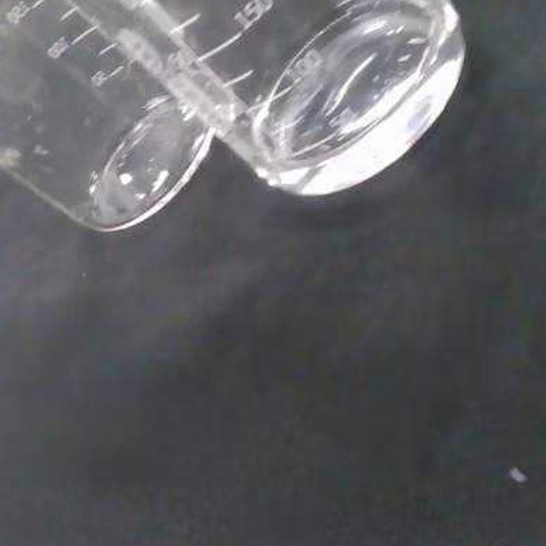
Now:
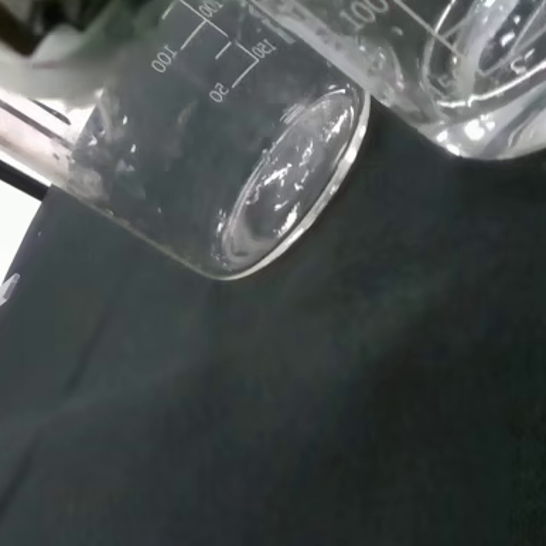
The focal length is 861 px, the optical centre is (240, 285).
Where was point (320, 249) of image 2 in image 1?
[174, 224]
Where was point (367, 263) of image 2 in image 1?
[208, 244]
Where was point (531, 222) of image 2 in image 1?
[313, 243]
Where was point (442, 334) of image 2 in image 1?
[254, 305]
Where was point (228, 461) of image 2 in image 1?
[102, 370]
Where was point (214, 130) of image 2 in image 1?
[99, 120]
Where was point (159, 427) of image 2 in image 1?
[41, 338]
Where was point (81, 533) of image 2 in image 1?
out of view
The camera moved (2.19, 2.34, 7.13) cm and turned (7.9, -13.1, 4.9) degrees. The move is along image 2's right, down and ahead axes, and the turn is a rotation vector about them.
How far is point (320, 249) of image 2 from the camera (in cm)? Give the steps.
Same point in image 1: (174, 224)
Lens distortion: small
With the camera's turn undone = (174, 224) rotated by (-7.9, 13.1, -4.9) degrees = (372, 341)
Parallax in y = 341 - 249 = 92 px
Pixels from centre = 341 - 285 = 56 px
Depth = (focal length × move down - pixels from centre × move ahead) / parallax = (861 × 2.34 - 56 × 7.13) / 92 = (2014.74 - 399.28) / 92 = 1615.46 / 92 = 17.6 cm
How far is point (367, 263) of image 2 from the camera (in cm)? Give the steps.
Same point in image 1: (208, 244)
Lens distortion: small
With the camera's turn undone = (208, 244) rotated by (-7.9, 13.1, -4.9) degrees = (409, 358)
Parallax in y = 358 - 263 = 95 px
Pixels from centre = 358 - 285 = 73 px
Depth = (focal length × move down - pixels from centre × move ahead) / parallax = (861 × 2.34 - 73 × 7.13) / 95 = (2014.74 - 520.49) / 95 = 1494.25 / 95 = 15.7 cm
